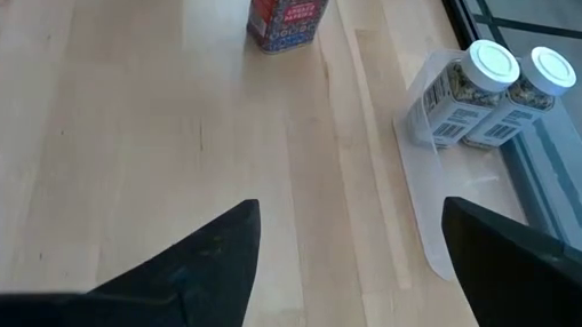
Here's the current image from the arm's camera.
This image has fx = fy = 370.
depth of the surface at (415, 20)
Approx. 460 millimeters
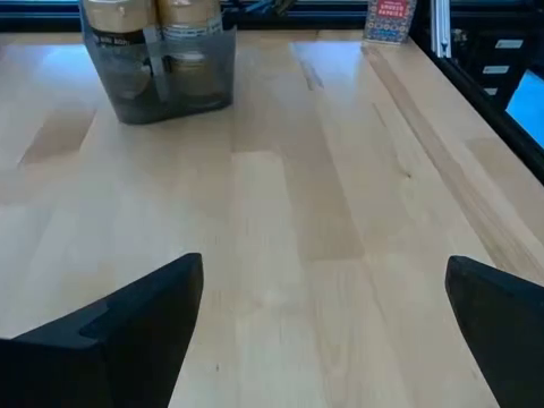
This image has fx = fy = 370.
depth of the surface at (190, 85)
Approx. 371 millimeters
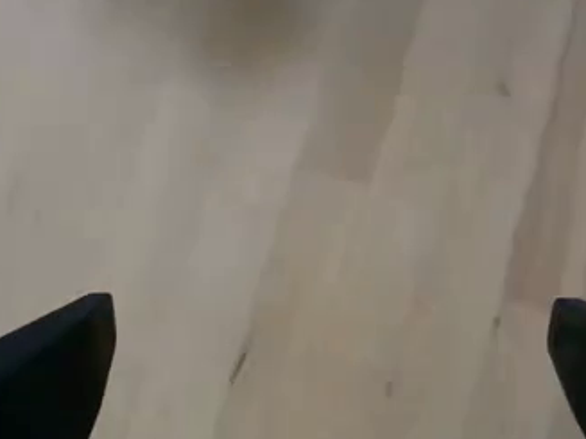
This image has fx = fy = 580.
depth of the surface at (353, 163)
Approx. 364 millimeters
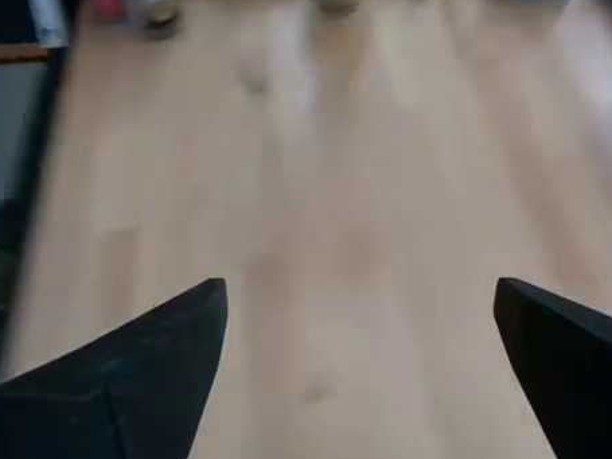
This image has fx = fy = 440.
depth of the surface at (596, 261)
Approx. 402 millimeters
